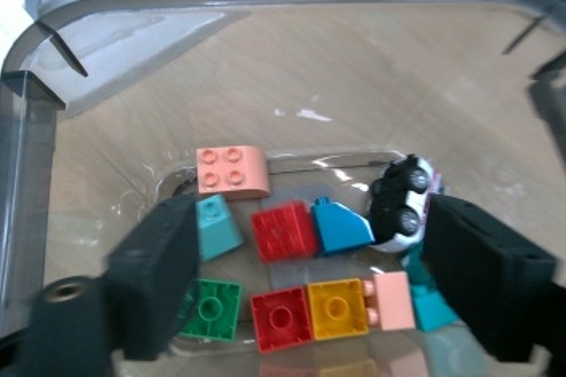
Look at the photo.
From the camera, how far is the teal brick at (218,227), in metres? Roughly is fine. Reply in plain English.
The camera is separated from the teal brick at (218,227) by 0.21 m.
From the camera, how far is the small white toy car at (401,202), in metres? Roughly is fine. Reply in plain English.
The camera is separated from the small white toy car at (401,202) by 0.21 m.
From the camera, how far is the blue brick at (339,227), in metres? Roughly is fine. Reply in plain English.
The camera is separated from the blue brick at (339,227) by 0.21 m.
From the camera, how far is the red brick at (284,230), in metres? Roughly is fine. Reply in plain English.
The camera is separated from the red brick at (284,230) by 0.21 m.
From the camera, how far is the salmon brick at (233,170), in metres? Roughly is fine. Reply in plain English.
The camera is separated from the salmon brick at (233,170) by 0.23 m.
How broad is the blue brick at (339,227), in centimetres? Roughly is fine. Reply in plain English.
In reality, the blue brick at (339,227) is 3 cm wide.
